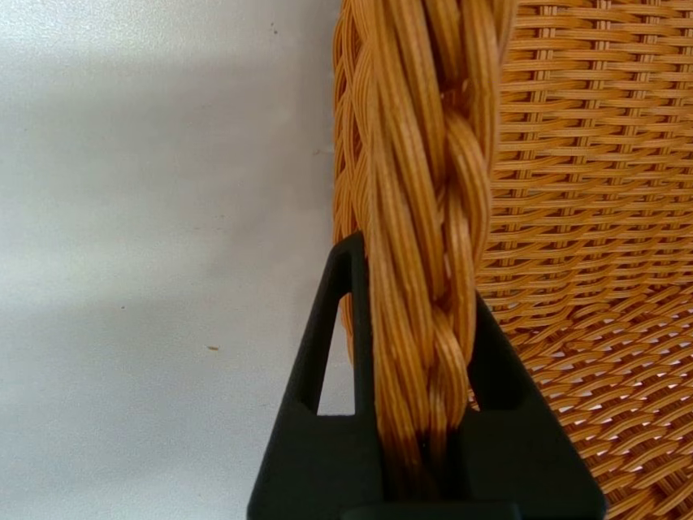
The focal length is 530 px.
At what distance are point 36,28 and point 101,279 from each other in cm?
6.1

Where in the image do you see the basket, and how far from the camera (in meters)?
(639, 178), 0.181 meters

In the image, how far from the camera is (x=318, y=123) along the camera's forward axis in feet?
0.498

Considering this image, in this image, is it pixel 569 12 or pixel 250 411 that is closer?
pixel 569 12

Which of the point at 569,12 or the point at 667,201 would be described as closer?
the point at 569,12

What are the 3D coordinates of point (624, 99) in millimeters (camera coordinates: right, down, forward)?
(90, -52, 168)

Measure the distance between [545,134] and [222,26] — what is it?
10.0 centimetres

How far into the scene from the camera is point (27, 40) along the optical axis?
11.7 centimetres

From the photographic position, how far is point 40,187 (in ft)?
0.418

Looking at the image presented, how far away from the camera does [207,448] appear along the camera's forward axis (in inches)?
6.77

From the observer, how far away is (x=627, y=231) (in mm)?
188

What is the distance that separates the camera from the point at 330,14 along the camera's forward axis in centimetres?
14.3

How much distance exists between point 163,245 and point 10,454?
0.239ft

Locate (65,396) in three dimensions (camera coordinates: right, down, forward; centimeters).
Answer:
(-7.9, 3.8, 14.6)

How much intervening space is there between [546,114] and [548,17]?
0.027 meters

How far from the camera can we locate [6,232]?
12.8 centimetres

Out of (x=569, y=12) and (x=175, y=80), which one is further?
(x=569, y=12)

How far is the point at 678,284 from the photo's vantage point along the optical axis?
0.690ft
